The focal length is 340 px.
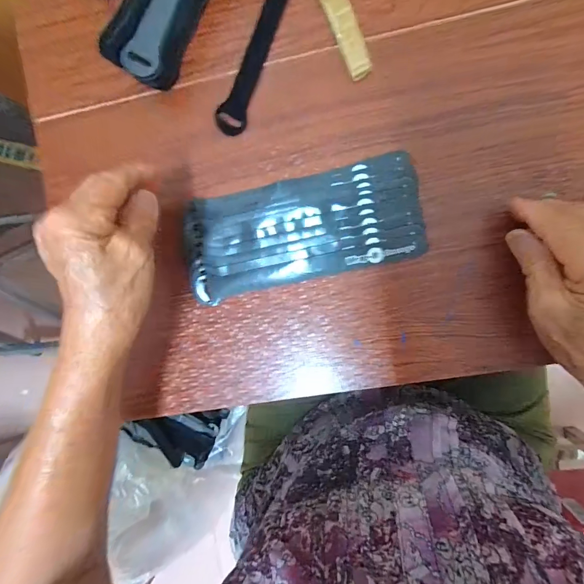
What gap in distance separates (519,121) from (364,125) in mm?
131

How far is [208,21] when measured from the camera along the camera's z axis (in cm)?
30.3

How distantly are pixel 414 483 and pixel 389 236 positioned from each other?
0.191 metres

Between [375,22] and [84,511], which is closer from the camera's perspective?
[84,511]

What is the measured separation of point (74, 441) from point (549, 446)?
18.65 inches

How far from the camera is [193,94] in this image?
0.305 metres

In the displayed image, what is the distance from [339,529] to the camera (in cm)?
21.4

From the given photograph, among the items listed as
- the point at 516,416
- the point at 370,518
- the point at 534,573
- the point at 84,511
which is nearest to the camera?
the point at 534,573

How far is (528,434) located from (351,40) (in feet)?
1.451

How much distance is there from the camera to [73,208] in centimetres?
20.7

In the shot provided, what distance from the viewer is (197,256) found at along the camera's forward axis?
30.4cm

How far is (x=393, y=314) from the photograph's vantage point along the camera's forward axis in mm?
280

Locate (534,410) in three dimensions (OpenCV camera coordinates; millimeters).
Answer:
(287, 140, 369)

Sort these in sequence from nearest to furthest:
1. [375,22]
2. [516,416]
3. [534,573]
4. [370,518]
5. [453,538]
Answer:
[534,573], [453,538], [370,518], [375,22], [516,416]

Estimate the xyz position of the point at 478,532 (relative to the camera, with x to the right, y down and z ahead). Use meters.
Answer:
(0.117, 0.151, 0.196)

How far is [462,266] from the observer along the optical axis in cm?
26.2

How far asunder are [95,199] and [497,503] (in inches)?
12.68

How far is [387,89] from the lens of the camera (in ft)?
0.896

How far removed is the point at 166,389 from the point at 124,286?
0.447 feet

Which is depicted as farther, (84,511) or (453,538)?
(84,511)

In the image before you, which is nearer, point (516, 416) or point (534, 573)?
point (534, 573)

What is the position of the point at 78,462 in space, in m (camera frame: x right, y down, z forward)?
(-0.142, 0.114, 0.236)

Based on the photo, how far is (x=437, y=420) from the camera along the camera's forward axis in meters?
0.293
